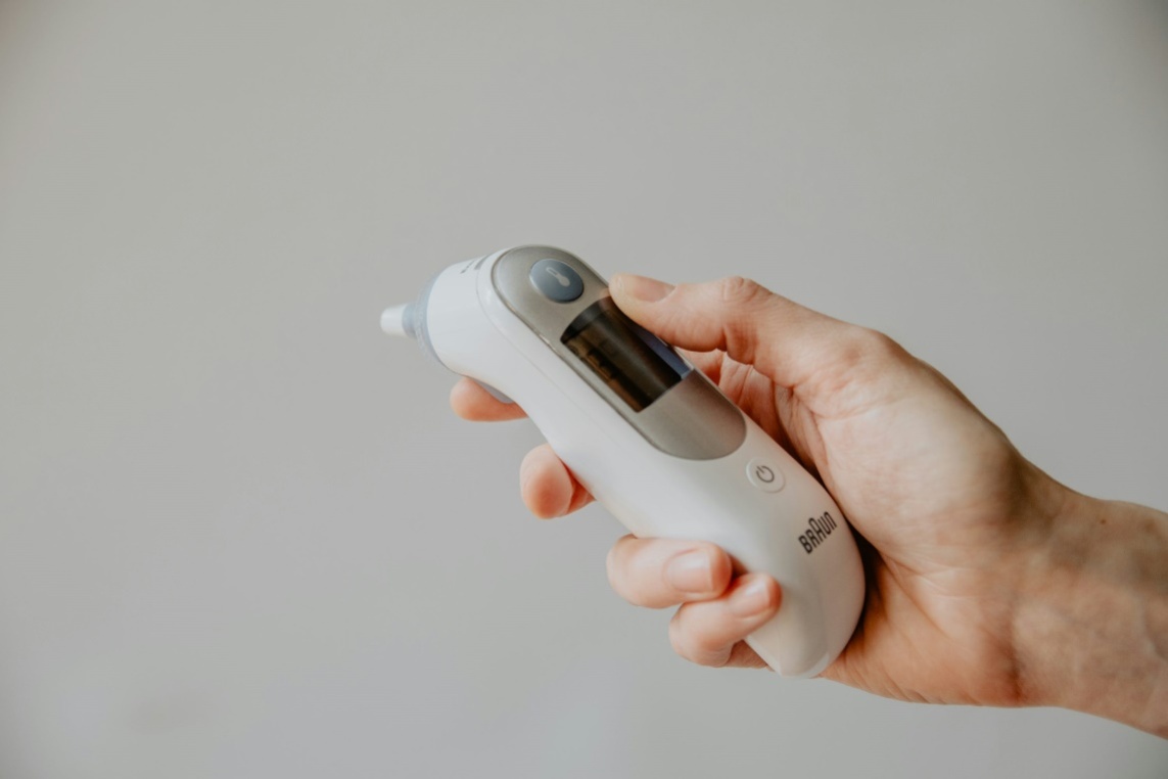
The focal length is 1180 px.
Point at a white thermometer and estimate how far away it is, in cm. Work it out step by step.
Pixel: (647, 432)
Edge pixels: (448, 268), (857, 614)
Size in pixels = √((857 - 448)² + (614 - 268)²) = 536 px
Real size ≈ 13.0 cm
Distance from the camera = focal length × real size / size in pixels = 1180 × 13.0 / 536 = 28.6 cm
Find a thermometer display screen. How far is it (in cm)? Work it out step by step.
Pixel: (623, 354)
Edge pixels: (574, 319), (668, 387)
Size in pixels = √((668 - 574)² + (387 - 319)²) = 116 px
Real size ≈ 2.8 cm
Distance from the camera = focal length × real size / size in pixels = 1180 × 2.8 / 116 = 28.5 cm
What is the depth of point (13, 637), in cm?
35.6
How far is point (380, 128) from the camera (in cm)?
37.1
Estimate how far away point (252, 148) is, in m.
0.357
